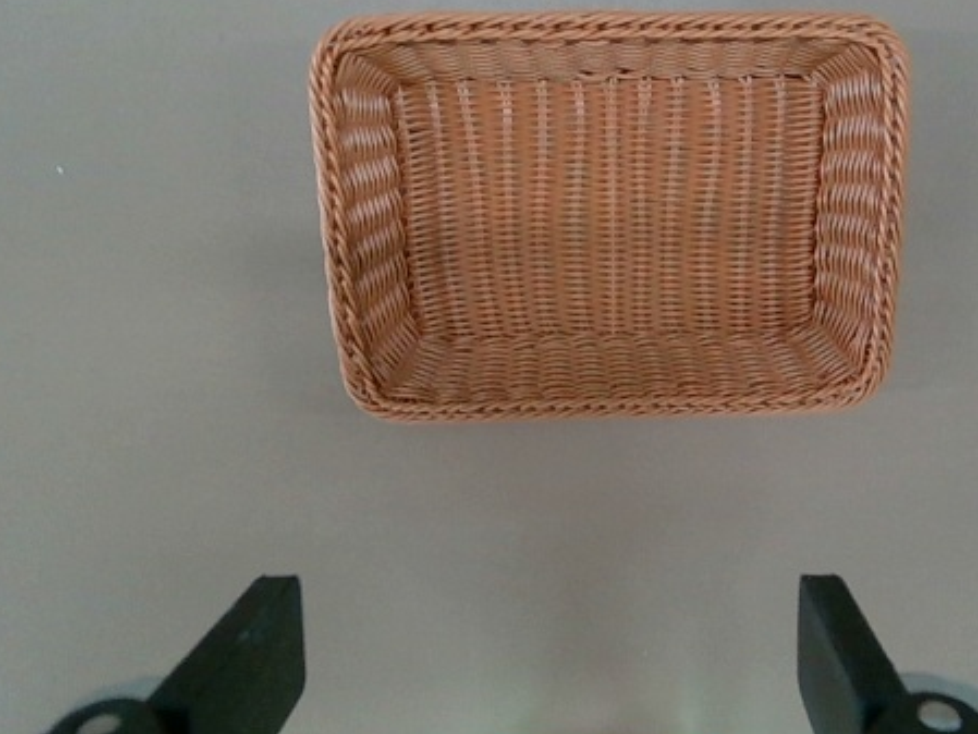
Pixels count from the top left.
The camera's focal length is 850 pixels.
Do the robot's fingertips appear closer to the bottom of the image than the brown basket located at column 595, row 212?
Yes.
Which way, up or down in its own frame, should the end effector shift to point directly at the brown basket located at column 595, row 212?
Go up.
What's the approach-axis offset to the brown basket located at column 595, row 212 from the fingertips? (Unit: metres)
0.396 metres from the fingertips.
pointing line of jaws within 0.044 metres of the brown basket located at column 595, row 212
no
